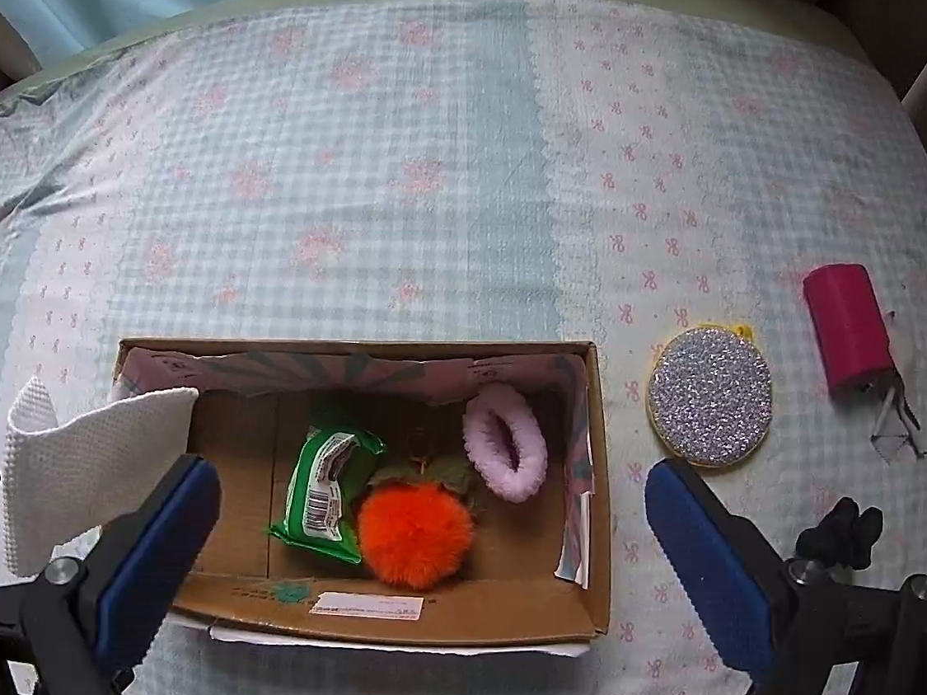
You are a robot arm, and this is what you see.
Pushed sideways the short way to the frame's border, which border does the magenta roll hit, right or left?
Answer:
right
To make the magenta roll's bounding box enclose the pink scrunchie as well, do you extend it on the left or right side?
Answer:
left
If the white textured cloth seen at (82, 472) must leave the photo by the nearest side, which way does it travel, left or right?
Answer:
left
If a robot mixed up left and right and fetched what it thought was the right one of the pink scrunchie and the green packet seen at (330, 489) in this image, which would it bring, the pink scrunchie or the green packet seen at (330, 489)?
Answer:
the green packet
